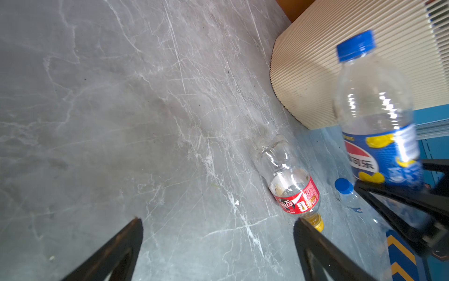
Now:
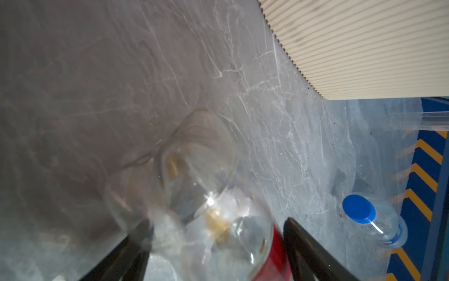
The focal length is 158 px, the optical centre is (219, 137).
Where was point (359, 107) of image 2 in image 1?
[327, 133]
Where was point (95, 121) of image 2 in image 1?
[240, 142]
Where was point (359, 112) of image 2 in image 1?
[329, 135]
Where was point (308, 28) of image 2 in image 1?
[297, 102]
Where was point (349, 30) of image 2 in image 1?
[313, 102]
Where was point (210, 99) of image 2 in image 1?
[267, 132]
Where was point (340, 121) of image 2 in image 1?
[320, 141]
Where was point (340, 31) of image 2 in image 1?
[310, 103]
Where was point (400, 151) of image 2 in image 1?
hidden
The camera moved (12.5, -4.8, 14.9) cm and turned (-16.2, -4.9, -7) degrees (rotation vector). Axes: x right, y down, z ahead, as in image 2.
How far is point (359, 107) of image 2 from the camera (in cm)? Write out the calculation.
In image 1: (327, 133)
Lens distortion: small
With the camera's turn undone = (327, 133) rotated by (16.2, 4.9, 7) degrees = (355, 101)
Disparity in y = 101 − 107 = -6 px, too small to triangulate
Depth ≈ 25.8 cm
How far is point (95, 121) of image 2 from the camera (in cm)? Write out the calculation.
In image 1: (240, 142)
Lens distortion: small
With the camera's turn undone = (240, 142) rotated by (16.2, 4.9, 7) degrees = (257, 100)
Disparity in x = 257 − 95 = 162 px
Pixels from centre = 257 − 219 = 38 px
Depth = (focal length × move right − pixels from centre × move ahead) ÷ disparity = (158 × 12.5 − 38 × 14.9) ÷ 162 = (1975 − 566.2) ÷ 162 = 1408.8 ÷ 162 = 8.7 cm
